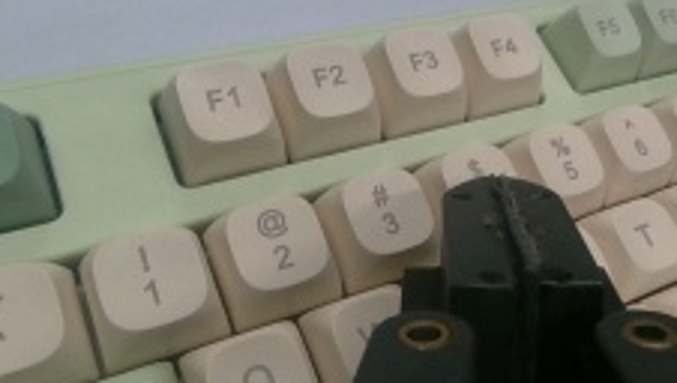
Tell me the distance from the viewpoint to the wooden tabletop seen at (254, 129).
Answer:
No wooden tabletop in view.
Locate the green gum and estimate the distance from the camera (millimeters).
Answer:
Not found.
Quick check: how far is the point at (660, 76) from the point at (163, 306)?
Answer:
121 millimeters.
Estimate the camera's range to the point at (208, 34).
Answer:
174 millimeters.
